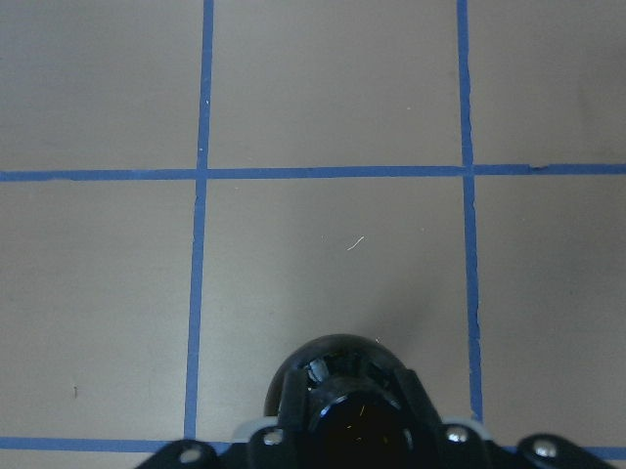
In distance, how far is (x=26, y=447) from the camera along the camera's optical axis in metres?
0.392

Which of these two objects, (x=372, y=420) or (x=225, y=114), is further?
(x=225, y=114)

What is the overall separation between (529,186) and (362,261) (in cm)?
16.3

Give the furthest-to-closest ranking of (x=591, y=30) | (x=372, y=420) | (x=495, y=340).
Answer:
1. (x=591, y=30)
2. (x=495, y=340)
3. (x=372, y=420)

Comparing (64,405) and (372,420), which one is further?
(64,405)

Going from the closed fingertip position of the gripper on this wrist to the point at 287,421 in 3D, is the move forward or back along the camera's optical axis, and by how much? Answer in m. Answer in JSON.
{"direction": "back", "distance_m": 0.037}

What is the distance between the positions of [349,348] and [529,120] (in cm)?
32.2

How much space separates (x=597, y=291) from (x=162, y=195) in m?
0.393

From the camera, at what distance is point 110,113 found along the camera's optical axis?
43.1 cm

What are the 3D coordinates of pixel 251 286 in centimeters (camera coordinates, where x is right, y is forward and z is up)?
(-5.8, 40.2, -4.7)

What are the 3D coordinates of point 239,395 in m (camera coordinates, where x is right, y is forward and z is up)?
(-0.067, 0.389, -0.139)

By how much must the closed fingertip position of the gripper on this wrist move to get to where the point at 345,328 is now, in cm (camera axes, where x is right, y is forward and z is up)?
(1.3, 23.3, -2.4)

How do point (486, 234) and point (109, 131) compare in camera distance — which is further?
point (109, 131)

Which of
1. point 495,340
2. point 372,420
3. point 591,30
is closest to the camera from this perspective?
point 372,420

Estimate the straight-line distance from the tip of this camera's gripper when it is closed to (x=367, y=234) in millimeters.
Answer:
251

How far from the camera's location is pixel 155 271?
408mm

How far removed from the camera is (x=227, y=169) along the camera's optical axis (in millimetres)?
417

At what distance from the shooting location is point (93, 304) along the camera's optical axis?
0.406m

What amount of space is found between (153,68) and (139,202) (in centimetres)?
13.1

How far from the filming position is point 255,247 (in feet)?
1.332

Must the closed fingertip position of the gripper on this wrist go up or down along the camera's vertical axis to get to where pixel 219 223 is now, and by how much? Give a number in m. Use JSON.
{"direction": "up", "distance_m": 0.068}

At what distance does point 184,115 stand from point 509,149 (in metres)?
0.301

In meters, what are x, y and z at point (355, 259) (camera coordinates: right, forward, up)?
(0.034, 0.400, -0.023)

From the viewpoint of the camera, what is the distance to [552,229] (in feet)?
1.298

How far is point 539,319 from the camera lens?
38.6 cm

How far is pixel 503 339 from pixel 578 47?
0.912ft

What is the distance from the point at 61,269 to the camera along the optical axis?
41.2 cm
